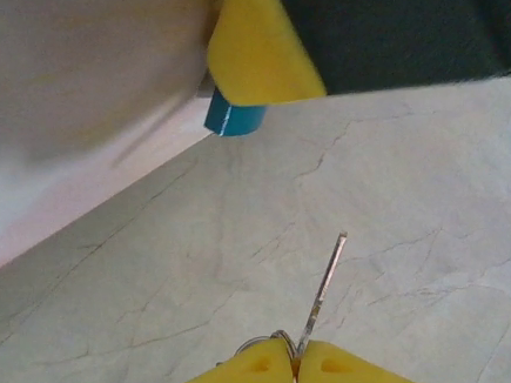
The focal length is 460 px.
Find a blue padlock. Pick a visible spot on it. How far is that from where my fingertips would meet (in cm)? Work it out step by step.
Where the fingertips would meet: pixel (296, 369), depth ≈ 9.3 cm
Blue padlock: pixel (232, 120), depth ≈ 12.8 cm
Ahead = object depth - fingertip depth = 12.8 - 9.3 = 3.5 cm
Right of the fingertips ≈ -1.8 cm
Down from the fingertips ≈ -5.6 cm
Distance = √(ahead² + right² + down²) = √(3.5² + (-1.8)² + (-5.6)²) = 6.8 cm
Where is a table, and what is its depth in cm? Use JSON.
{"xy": [452, 230], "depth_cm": 28.7}
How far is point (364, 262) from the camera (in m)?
0.239
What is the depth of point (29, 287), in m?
0.156
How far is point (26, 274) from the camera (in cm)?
15.8
